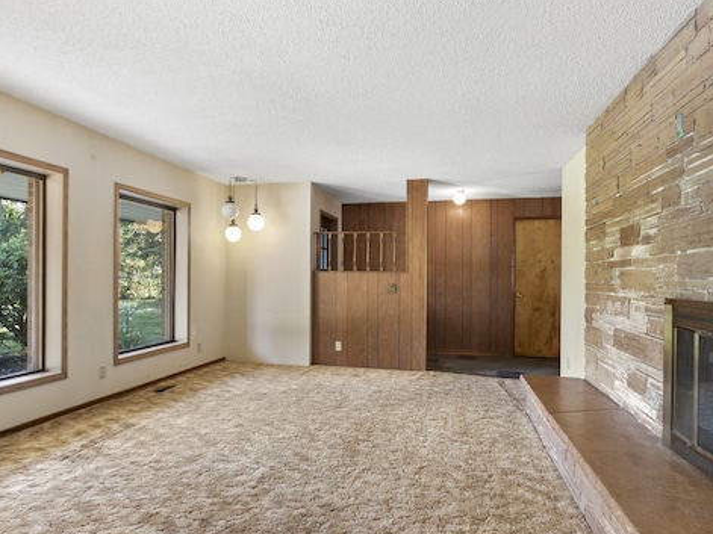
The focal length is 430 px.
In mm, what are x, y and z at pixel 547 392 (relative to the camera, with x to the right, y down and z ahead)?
(1347, 900, 3122)

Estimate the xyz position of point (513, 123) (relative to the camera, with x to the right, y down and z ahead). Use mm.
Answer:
(1225, -1128, 3494)

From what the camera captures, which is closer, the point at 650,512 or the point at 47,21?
the point at 650,512

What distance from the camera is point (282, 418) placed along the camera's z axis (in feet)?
11.1

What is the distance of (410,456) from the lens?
2716 millimetres

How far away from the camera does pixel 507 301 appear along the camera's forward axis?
670 cm

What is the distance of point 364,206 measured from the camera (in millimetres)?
7341

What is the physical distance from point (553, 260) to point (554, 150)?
2.72m

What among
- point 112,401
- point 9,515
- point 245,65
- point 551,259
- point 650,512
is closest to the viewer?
point 650,512

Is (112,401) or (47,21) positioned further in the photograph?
(112,401)

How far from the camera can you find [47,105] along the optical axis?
2.99 m

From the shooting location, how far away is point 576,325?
13.3 ft

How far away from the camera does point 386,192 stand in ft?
21.0

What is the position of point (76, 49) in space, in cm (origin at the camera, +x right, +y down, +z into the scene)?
(-151, -117, 223)

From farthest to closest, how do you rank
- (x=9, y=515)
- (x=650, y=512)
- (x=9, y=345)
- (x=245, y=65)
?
(x=9, y=345) → (x=245, y=65) → (x=9, y=515) → (x=650, y=512)

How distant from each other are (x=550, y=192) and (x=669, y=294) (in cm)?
447

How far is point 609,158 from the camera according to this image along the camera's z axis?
312 centimetres

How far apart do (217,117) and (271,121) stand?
419 mm

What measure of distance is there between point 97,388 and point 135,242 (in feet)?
4.97

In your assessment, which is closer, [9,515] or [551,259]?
[9,515]

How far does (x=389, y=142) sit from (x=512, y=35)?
181cm

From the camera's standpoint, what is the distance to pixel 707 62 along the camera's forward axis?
197cm

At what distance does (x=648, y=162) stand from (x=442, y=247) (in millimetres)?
4471
